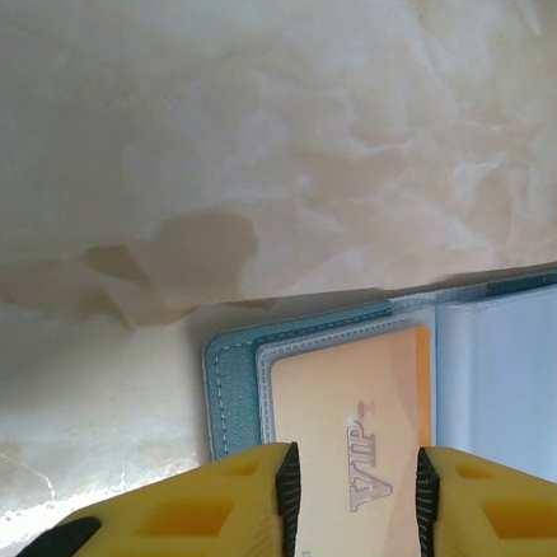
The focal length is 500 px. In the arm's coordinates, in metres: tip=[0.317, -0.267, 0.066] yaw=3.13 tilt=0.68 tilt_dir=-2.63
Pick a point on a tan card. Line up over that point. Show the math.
Tan card: at (352, 397)
Going straight down, the gripper lands at: (264, 400)
Gap right in the image ≈ 0.026 m
Gap up in the image ≈ -0.004 m
Image right, in the arm's axes = (cos(yaw), sin(yaw)) = (cos(3.13), sin(3.13)) = (-1.000, 0.012)
Image up, in the arm's axes = (-sin(yaw), cos(yaw)) = (-0.012, -1.000)
Move = gap right · image right + gap up · image up = 0.026 · (-1.000, 0.012) + (-0.004) · (-0.012, -1.000) = (-0.026, 0.004) m
Target = tip + move = (0.317, -0.267) + (-0.026, 0.004) = (0.291, -0.263) m
Distance to move = √((-0.026)² + 0.004²) = 0.026 m
Already lined up (within 0.02 m)? 0.026 ≥ 0.02, so no
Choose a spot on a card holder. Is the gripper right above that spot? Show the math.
Card holder: at (516, 359)
Going straight down, the gripper lands at: (264, 400)
Gap right in the image ≈ 0.093 m
Gap up in the image ≈ -0.002 m
Image right, in the arm's axes = (cos(yaw), sin(yaw)) = (cos(3.13), sin(3.13)) = (-1.000, 0.012)
Image up, in the arm's axes = (-sin(yaw), cos(yaw)) = (-0.012, -1.000)
Move = gap right · image right + gap up · image up = 0.093 · (-1.000, 0.012) + (-0.002) · (-0.012, -1.000) = (-0.093, 0.003) m
Target = tip + move = (0.317, -0.267) + (-0.093, 0.003) = (0.224, -0.264) m
Distance to move = √((-0.093)² + 0.003²) = 0.093 m
Lined up (within 0.02 m)? 0.093 ≥ 0.02, so no
